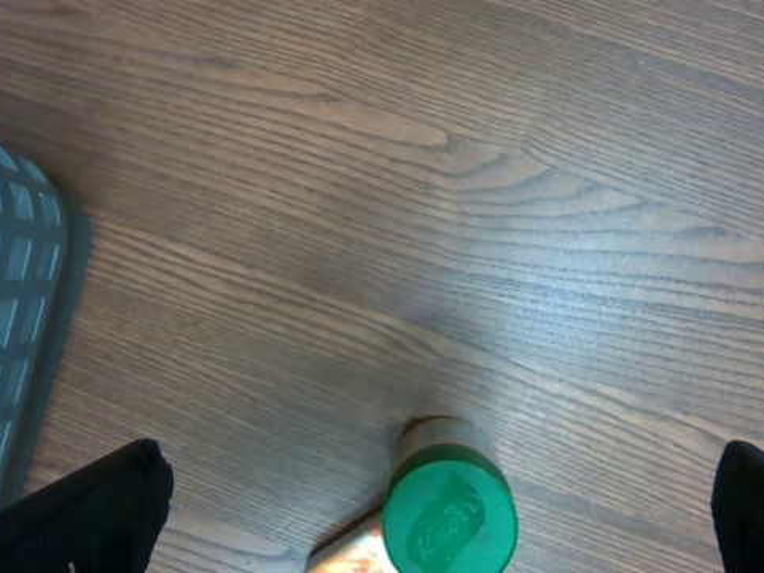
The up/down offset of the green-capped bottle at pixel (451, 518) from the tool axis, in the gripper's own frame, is 13 centimeters down.
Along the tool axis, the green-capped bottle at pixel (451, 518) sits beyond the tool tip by 10 centimeters.
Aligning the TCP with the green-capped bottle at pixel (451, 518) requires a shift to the right.
